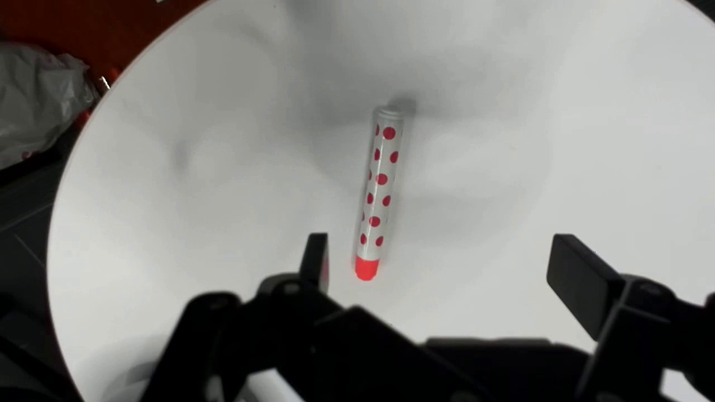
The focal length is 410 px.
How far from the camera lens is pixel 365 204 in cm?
28.6

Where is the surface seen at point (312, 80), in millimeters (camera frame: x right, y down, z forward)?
(-30, -77, 258)

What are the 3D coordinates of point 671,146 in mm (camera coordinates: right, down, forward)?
(212, -39, 279)

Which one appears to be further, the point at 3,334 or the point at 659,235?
the point at 3,334

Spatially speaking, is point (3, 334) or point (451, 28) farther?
point (3, 334)

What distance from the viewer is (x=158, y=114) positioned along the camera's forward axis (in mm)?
264

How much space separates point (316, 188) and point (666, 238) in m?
0.263

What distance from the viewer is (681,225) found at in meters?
0.302

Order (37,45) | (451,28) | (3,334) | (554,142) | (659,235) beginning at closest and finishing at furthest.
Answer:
(451,28), (554,142), (659,235), (37,45), (3,334)

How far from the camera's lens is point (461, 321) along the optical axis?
337 mm

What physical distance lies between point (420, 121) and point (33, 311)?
4.669 feet

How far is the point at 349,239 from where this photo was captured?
0.305 metres

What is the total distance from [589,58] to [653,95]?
0.052 m

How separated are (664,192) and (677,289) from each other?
0.089 meters

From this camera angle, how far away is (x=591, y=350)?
0.349 meters

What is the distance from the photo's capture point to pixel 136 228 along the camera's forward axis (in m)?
0.296

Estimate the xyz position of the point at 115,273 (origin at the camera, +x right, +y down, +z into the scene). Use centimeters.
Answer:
(-18.4, 5.4, 31.0)

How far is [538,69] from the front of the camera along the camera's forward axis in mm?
258

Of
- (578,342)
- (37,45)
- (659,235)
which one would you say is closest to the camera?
(659,235)

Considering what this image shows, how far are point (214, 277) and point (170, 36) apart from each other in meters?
0.172

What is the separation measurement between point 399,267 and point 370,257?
1.39 inches

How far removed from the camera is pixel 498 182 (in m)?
0.288

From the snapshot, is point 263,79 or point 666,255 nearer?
point 263,79
